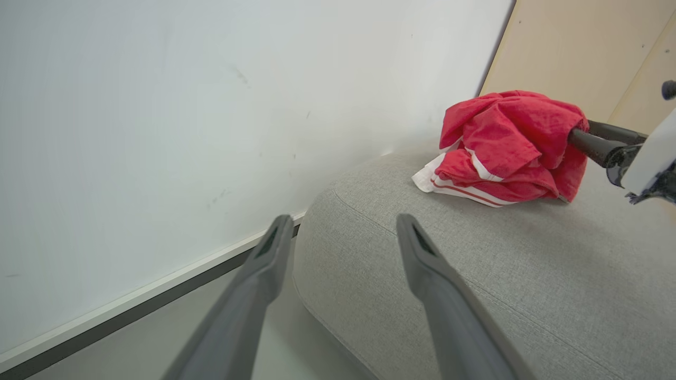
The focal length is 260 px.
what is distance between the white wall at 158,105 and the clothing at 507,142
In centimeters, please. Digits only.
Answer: 46.8
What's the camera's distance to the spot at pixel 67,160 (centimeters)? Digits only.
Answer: 30.9
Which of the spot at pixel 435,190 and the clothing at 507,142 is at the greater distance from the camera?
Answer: spot at pixel 435,190
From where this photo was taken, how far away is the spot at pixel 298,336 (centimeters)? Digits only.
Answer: 52.0
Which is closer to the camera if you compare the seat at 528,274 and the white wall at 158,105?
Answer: seat
